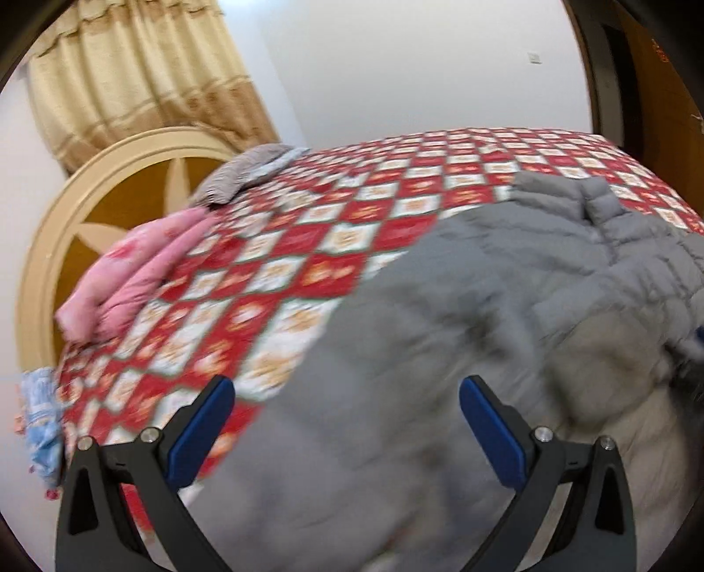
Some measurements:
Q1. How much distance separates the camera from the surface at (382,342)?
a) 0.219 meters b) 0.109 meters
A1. a

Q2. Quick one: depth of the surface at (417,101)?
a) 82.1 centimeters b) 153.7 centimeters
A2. b

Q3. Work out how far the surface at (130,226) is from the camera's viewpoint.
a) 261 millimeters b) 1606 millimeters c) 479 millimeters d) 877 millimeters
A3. d

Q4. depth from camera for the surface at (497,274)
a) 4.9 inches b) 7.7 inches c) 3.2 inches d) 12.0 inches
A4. b

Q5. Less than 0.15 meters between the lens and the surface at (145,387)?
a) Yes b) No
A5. b

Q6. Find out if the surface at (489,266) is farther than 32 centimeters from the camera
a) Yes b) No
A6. b

